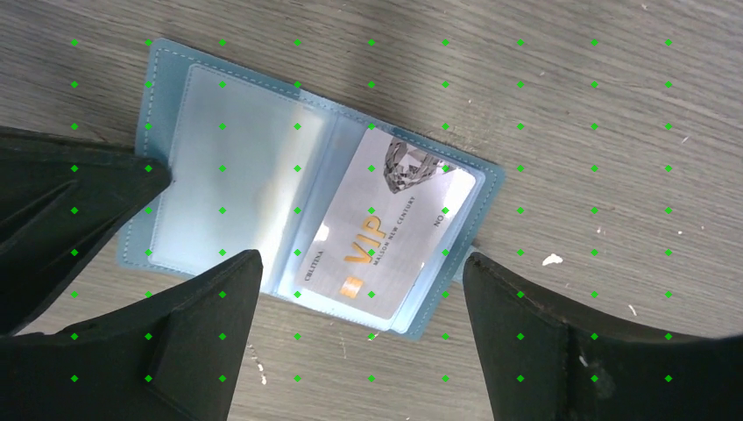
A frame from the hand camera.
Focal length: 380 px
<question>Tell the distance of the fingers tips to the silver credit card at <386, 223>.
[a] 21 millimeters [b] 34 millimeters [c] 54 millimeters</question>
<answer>b</answer>
